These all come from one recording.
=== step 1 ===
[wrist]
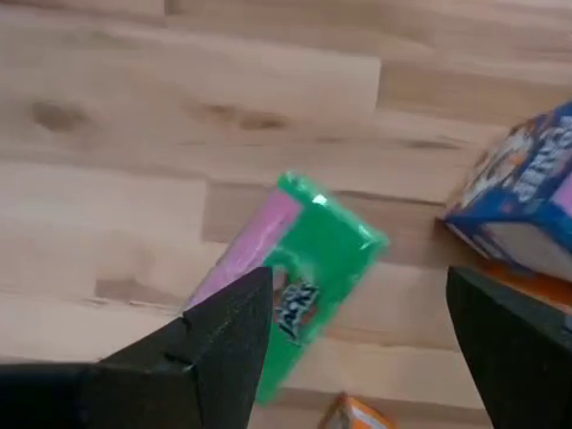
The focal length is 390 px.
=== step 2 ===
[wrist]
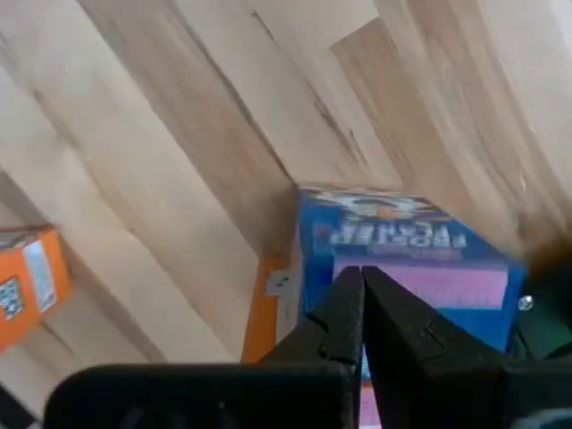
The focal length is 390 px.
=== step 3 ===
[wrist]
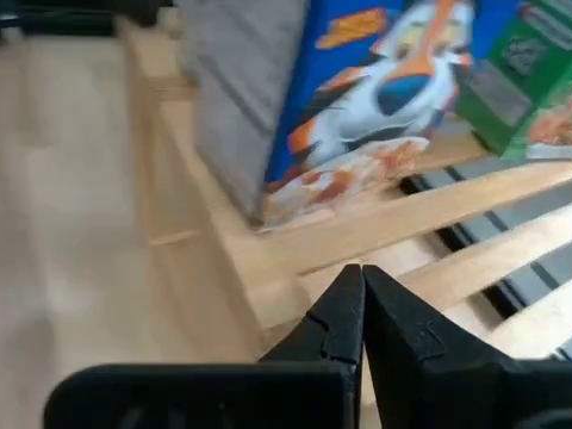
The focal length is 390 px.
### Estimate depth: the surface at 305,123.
106 mm.

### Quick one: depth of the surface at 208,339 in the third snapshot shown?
259 mm.

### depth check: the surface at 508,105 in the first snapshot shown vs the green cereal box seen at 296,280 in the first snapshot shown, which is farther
The surface at 508,105 in the first snapshot shown.

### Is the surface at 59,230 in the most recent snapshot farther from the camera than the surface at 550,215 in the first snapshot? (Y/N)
Y.

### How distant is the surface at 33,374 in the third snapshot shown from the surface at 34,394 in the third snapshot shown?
11 mm.

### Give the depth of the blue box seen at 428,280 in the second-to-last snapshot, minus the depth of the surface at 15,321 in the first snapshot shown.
-157 mm.

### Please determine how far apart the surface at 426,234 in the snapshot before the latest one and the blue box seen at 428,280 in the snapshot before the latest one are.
28 mm.

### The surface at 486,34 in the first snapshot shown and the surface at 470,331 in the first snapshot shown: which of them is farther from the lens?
The surface at 486,34 in the first snapshot shown.

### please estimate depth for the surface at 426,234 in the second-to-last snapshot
134 mm.

